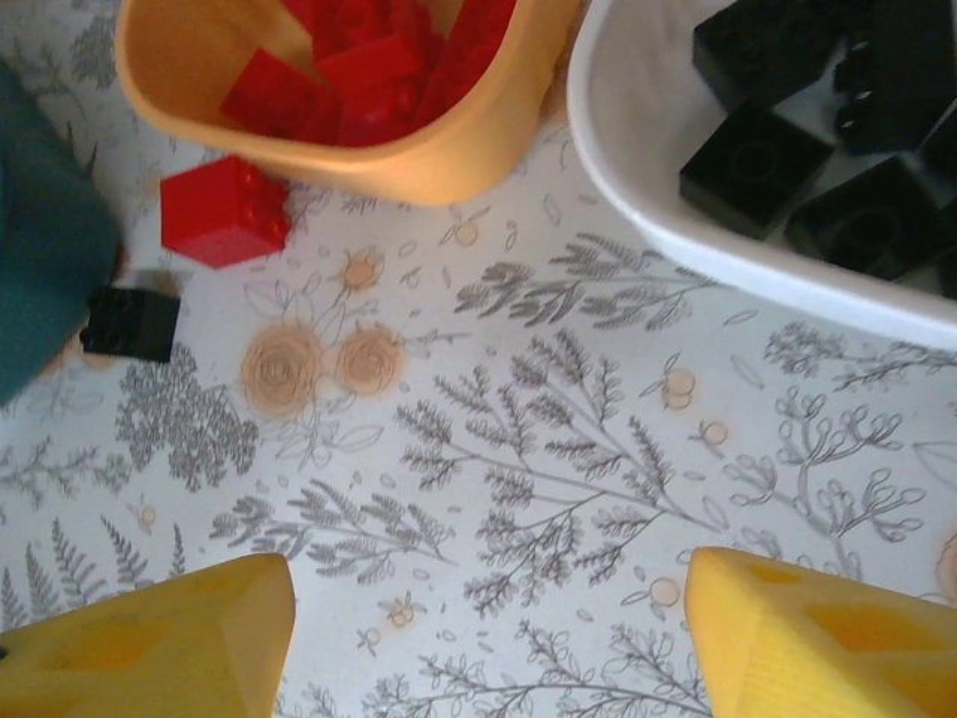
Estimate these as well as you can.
Taking the gripper as zero, is the loose red brick at pixel column 225, row 210's sideways error toward the camera's left or right?

left

If you sort the loose red brick at pixel column 225, row 210 and the black bricks by x ascending, which is at index 0, the black bricks or the loose red brick at pixel column 225, row 210?

the loose red brick

Hooking the loose black brick at pixel column 132, row 323 and towing it rightward across the picture would take it which way, toward the centre or away from the centre?

toward the centre

If the wrist turned the camera toward the black bricks, would it be turning right or left?

right

During a left-to-right gripper sweep in the camera's view, is the loose black brick at pixel column 132, row 323 reached before or after the gripper's present spot?

before

